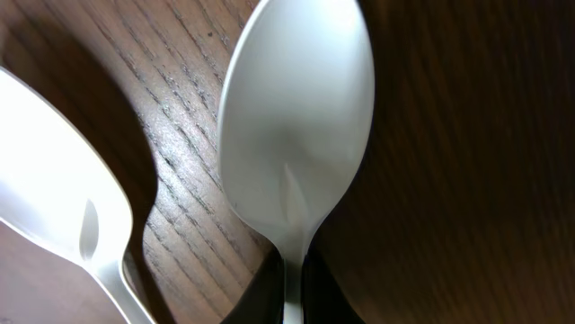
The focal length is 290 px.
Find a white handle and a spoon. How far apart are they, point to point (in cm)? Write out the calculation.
White handle: at (109, 274), depth ≈ 9.2 cm
Spoon: at (294, 122), depth ≈ 7.5 cm
Gap across the image ≈ 7.4 cm
Depth gap = 9.2 − 7.5 = 1.7 cm
Straight-line distance = √(gap across the image² + depth gap²) = √(7.4² + 1.7²) = 7.6 cm
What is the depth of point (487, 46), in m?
0.070
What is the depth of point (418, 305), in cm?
10.5
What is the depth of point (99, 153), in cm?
8.0
